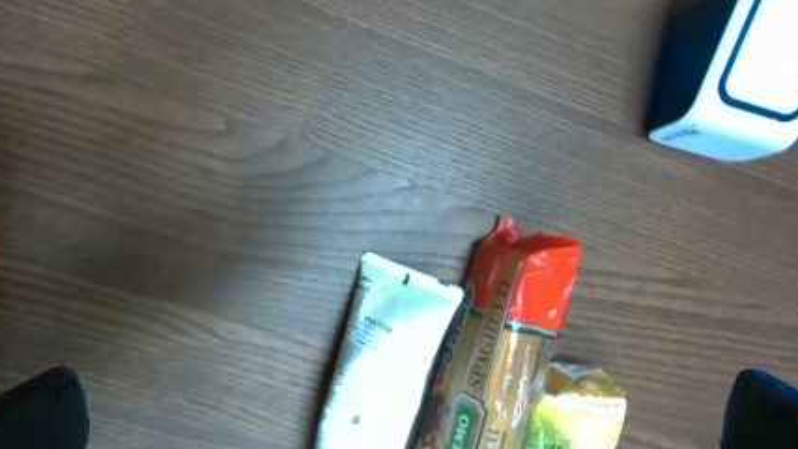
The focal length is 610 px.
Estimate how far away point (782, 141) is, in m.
0.42
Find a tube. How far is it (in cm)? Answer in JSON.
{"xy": [402, 302], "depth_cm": 38.0}
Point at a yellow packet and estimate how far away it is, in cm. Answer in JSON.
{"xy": [576, 414], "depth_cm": 40.7}
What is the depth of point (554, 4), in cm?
44.4
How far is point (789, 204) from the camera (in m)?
0.49
